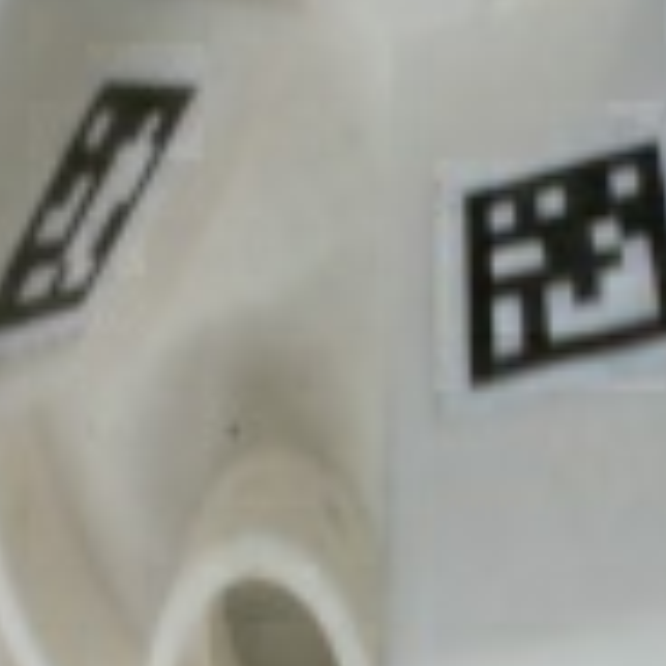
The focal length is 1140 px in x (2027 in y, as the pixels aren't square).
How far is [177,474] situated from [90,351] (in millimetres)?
42

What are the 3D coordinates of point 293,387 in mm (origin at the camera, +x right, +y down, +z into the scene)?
(-6, 5, 176)

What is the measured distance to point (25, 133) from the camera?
0.326 feet

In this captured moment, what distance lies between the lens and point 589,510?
89mm

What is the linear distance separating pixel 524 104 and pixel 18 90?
0.179 feet

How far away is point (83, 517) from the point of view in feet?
0.60

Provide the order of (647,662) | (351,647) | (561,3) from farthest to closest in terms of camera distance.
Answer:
(351,647) > (561,3) > (647,662)

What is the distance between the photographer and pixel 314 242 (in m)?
0.17

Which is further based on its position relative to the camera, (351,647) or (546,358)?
(351,647)

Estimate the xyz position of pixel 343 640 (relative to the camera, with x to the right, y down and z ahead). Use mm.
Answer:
(1, 24, 159)

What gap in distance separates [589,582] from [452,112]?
0.05m

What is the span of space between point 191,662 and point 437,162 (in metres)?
0.07

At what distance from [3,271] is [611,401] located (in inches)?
2.22

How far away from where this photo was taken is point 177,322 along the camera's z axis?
0.576ft

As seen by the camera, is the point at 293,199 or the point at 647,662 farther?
the point at 293,199

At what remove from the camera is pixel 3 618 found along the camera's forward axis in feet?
0.54

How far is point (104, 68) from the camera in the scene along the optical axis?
10.6 centimetres

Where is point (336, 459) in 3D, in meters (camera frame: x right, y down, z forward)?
(0.001, 0.011, 0.176)

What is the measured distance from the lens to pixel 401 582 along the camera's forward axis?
9.0cm

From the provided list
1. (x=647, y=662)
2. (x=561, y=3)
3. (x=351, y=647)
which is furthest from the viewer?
(x=351, y=647)

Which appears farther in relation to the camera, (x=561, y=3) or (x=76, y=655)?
(x=76, y=655)

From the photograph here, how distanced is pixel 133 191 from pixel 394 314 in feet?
0.10

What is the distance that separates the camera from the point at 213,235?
0.17m
